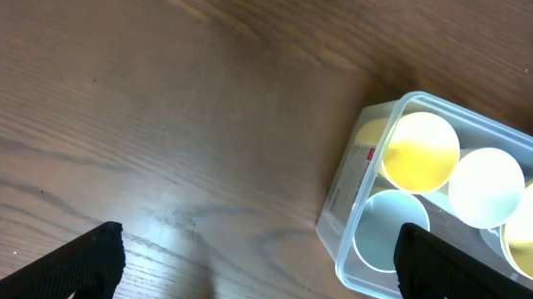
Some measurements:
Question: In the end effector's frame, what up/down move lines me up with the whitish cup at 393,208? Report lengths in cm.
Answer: down by 12.6

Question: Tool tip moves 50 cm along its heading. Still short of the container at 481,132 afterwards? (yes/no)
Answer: No.

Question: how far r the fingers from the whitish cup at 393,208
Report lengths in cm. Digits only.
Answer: 24.3

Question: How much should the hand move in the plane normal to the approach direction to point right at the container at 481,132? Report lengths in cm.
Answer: right by 22.4, down by 6.7

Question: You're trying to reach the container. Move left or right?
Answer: right

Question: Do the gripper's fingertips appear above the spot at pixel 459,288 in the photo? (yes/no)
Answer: Yes.

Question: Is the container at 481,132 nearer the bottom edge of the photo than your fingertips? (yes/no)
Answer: No.

